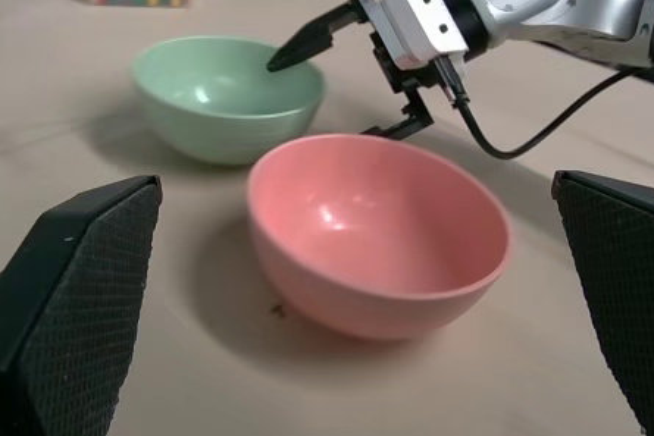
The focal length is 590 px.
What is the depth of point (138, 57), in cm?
40.3
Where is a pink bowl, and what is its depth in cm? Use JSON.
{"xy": [379, 237], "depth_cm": 34.9}
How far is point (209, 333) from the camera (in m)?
0.277
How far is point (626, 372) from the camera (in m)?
0.081
